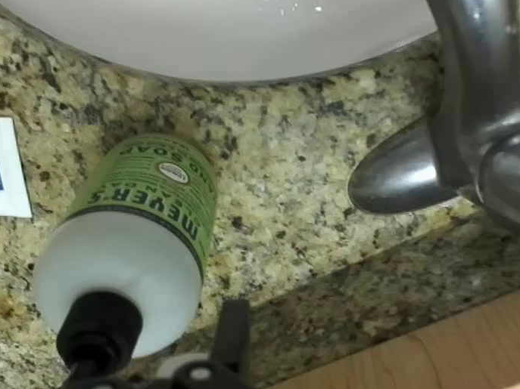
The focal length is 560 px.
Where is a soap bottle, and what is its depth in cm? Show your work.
Pixel: (137, 222)
Opposite edges: (67, 215), (199, 297)
Apparent size = √((199 − 67)² + (297 − 215)²) = 155 px
Real size ≈ 5.8 cm
Depth = focal length × real size / apparent size = 560 × 5.8 / 155 = 21.0 cm
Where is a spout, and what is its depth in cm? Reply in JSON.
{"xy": [476, 49], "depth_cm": 21.6}
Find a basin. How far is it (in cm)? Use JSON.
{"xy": [239, 33], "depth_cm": 28.4}
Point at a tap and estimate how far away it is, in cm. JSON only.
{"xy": [500, 120], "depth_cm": 23.4}
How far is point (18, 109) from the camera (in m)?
0.287
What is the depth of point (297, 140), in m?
0.299
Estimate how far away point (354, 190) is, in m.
0.309
